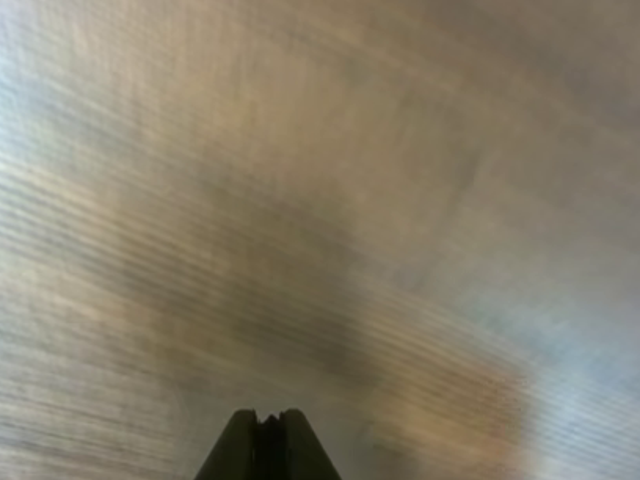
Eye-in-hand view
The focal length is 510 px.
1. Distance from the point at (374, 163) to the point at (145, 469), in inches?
4.3
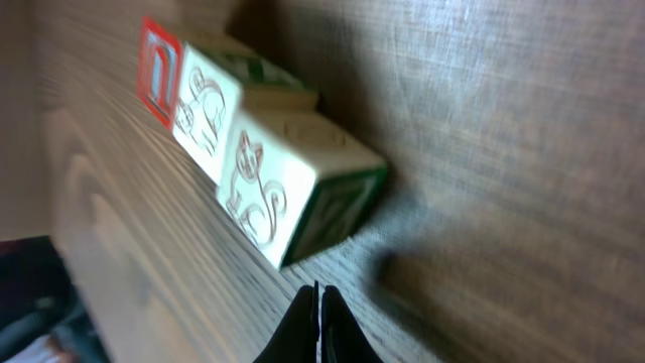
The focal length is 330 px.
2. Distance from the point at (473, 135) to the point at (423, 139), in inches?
0.5
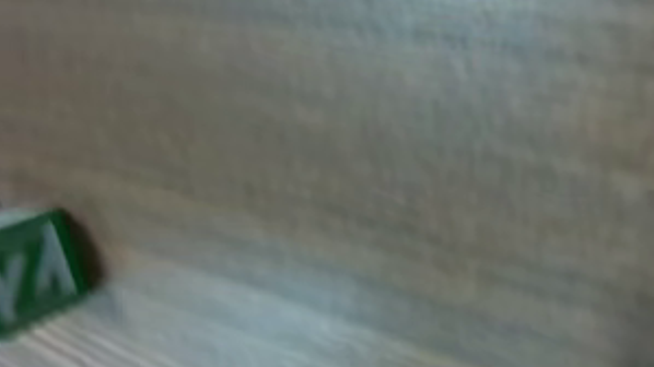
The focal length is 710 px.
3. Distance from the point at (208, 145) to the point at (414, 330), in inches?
2.5
